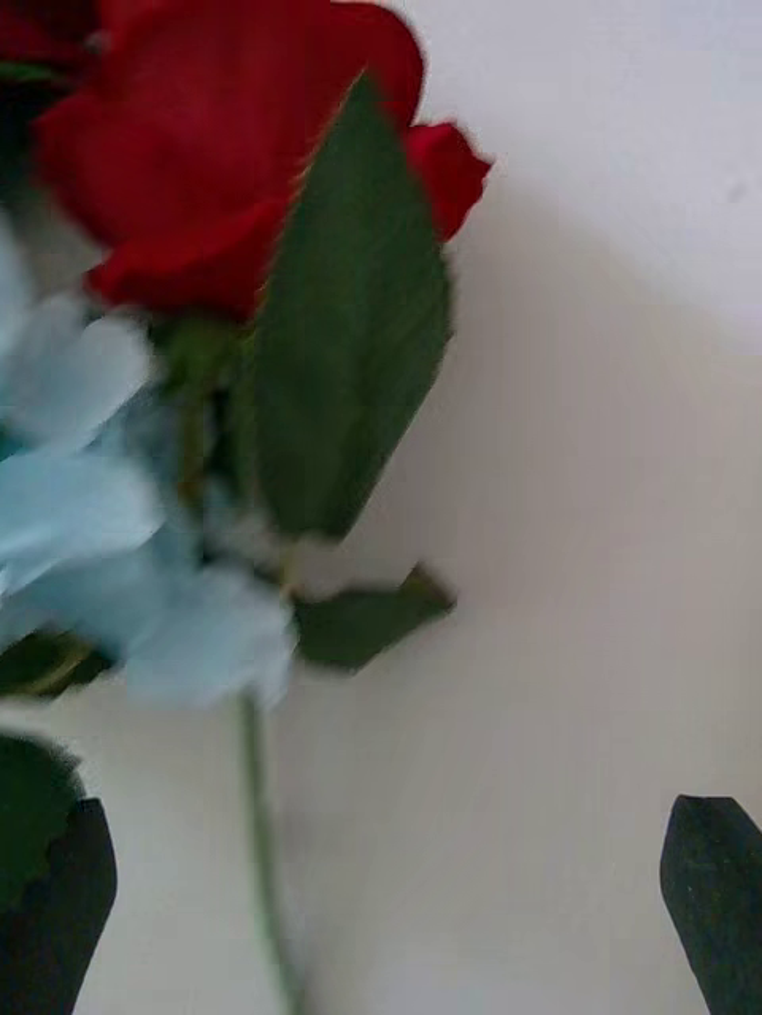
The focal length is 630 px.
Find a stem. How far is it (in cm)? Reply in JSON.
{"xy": [254, 752], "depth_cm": 16.7}
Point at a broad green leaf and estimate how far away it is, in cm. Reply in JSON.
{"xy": [353, 628], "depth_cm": 16.4}
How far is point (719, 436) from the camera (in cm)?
16.8
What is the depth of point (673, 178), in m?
0.168
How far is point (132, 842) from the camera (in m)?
0.167
